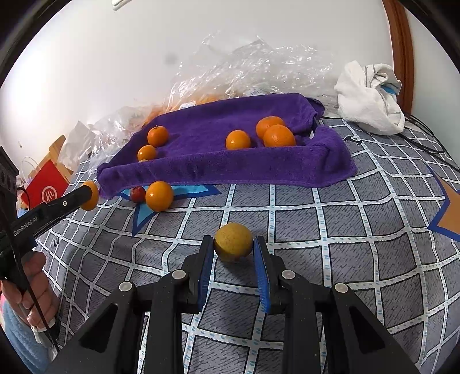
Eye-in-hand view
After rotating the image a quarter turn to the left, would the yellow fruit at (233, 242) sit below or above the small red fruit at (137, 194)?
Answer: above
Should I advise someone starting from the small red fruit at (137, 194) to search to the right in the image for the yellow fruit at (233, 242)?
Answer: yes
